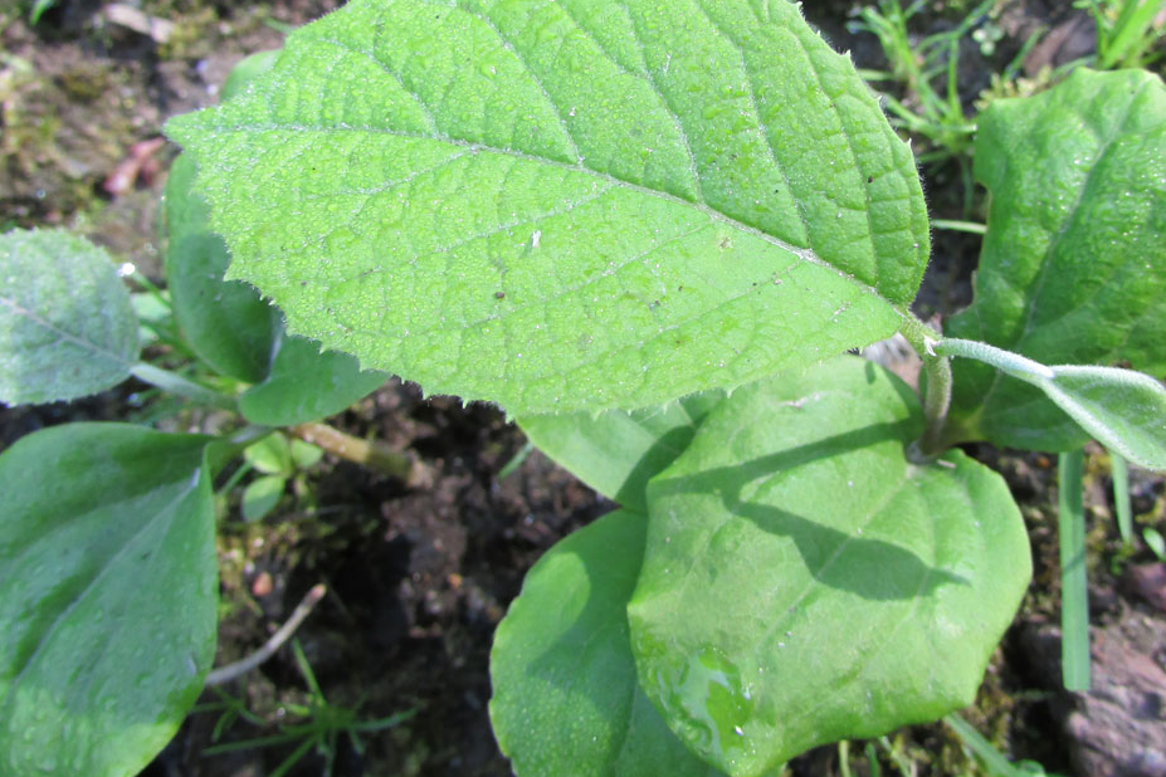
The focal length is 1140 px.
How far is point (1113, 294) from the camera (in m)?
0.109
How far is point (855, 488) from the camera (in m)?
0.111
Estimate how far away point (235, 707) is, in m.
0.156
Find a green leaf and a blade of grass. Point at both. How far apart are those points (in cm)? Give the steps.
Green leaf: at (569, 180), depth ≈ 9.7 cm
Blade of grass: at (1072, 571), depth ≈ 12.4 cm
Difference across the image ≈ 6.7 cm
Depth difference = 12.4 - 9.7 = 2.7 cm
Total distance = √(difference across the image² + depth difference²) = √(6.7² + 2.7²) = 7.2 cm
